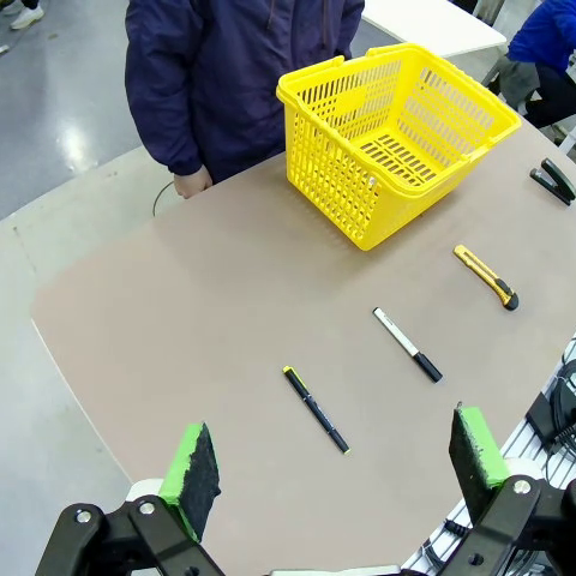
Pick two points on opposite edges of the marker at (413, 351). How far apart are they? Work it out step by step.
Physical span: about 13.5 cm
Endpoints: (376, 309), (439, 380)
Span in the image = sqrt((439 - 376)^2 + (380 - 309)^2) = 95 px
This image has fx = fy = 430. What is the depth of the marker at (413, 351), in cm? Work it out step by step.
Distance from the camera = focal length * physical span / span in the image = 430 * 13.5 / 95 = 61.1 cm
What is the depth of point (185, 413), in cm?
50.2
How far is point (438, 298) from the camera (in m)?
0.654
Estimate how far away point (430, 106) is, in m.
0.733
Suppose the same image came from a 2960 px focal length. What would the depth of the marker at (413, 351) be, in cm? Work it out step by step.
Distance from the camera = focal length * physical span / span in the image = 2960 * 13.5 / 95 = 420.6 cm
